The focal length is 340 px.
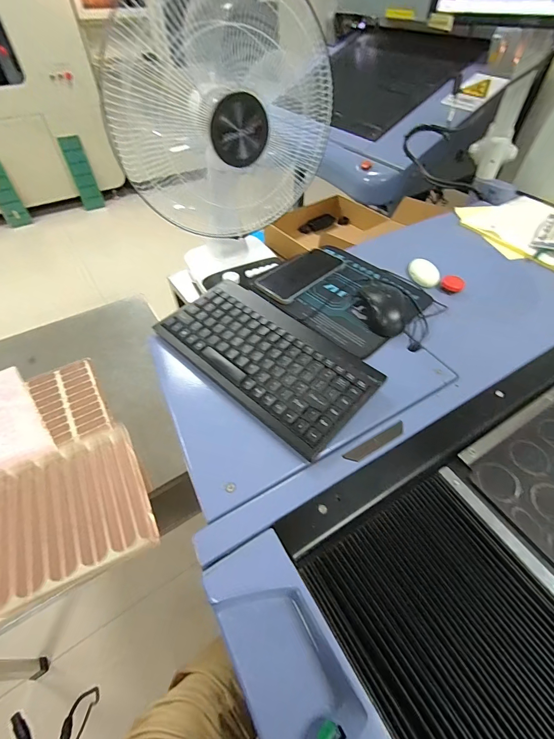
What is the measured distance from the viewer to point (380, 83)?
192.0cm

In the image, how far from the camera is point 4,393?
772mm

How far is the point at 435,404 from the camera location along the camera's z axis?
41.8cm

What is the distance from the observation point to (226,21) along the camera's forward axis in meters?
0.612

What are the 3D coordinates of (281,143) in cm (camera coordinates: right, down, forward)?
(1.2, -54.9, 81.4)

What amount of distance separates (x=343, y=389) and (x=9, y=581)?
51.0cm

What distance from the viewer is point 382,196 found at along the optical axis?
4.720 feet

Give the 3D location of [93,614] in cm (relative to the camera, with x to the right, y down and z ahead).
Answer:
(-57.4, 76.8, 105.2)

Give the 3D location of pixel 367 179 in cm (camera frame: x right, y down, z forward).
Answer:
(38.4, -80.3, 142.0)

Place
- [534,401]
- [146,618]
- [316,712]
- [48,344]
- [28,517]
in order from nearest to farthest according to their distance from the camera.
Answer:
[316,712] → [534,401] → [28,517] → [48,344] → [146,618]

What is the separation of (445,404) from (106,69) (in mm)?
797

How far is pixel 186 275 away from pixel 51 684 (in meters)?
1.266

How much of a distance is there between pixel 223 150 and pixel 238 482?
68.7cm

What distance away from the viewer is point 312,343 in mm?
446

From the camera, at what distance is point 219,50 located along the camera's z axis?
2.209ft

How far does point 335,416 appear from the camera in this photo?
37.5 cm

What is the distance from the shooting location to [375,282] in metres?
0.559

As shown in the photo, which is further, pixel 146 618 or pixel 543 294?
pixel 146 618

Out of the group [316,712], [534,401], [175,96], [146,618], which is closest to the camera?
[316,712]

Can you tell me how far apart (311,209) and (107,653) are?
1.644 metres

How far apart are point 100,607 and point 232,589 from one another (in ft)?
3.562

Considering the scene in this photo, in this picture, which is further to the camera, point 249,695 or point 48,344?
point 48,344

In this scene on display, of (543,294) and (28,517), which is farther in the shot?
(543,294)
